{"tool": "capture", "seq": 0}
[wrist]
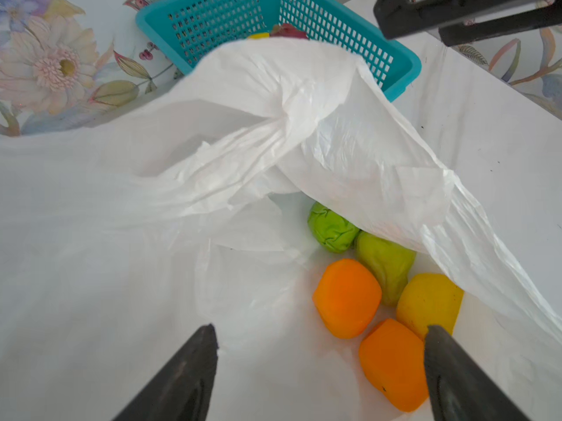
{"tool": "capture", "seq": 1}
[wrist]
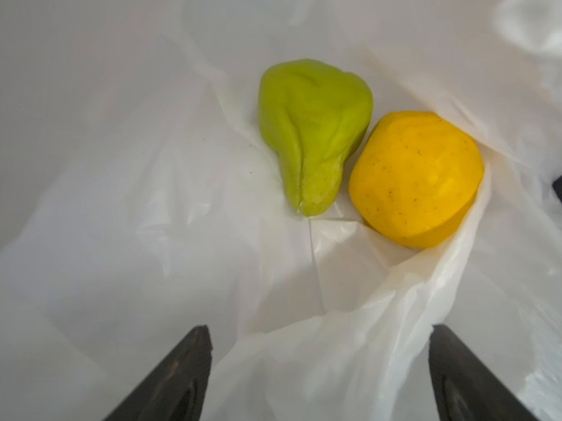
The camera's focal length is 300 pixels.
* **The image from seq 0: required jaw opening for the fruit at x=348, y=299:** 6 cm
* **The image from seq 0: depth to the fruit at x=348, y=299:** 31 cm
